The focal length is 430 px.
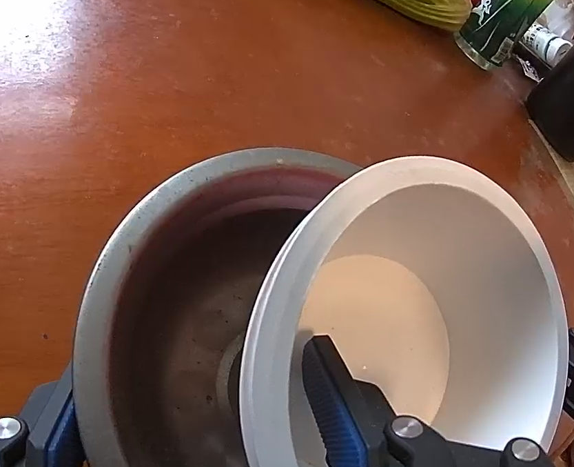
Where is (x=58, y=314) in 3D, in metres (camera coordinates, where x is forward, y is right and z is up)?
(0.124, -0.075, -0.027)

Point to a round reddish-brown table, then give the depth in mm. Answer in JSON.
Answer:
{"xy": [146, 64], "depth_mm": 200}

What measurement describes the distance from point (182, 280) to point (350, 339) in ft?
0.19

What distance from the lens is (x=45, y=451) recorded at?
63mm

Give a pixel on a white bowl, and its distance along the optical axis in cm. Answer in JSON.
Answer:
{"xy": [415, 305], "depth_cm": 14.6}

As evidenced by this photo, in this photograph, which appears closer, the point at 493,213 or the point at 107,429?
the point at 107,429

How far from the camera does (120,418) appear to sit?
8.4 cm

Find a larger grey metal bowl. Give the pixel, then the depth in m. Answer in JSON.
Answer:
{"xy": [173, 347], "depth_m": 0.113}

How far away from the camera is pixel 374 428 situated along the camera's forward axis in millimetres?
81

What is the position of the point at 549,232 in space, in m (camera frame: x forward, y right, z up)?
(0.306, 0.222, 0.001)

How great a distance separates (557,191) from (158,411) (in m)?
0.41

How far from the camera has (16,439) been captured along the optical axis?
6.3 cm

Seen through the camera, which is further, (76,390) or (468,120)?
(468,120)

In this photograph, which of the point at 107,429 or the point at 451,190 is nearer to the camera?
the point at 107,429

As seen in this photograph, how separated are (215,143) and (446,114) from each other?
0.679ft

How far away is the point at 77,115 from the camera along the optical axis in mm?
166

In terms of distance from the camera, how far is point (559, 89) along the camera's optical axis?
38.1 cm

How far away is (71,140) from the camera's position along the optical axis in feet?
0.52

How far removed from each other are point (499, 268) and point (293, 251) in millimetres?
80

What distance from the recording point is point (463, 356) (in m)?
0.14
